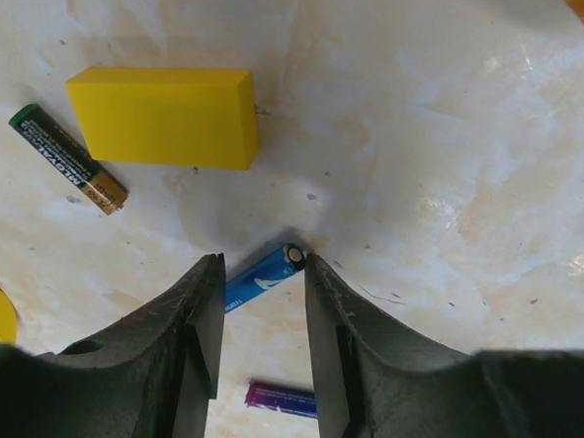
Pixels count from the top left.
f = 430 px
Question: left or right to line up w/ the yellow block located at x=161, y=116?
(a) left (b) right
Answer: (a) left

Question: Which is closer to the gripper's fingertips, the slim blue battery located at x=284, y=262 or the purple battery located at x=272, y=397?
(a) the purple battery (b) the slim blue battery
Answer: (b) the slim blue battery

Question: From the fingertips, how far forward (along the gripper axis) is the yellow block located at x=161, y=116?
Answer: 1.0 cm

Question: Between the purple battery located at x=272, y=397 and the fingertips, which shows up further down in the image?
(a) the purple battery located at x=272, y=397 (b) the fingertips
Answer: (a) the purple battery located at x=272, y=397

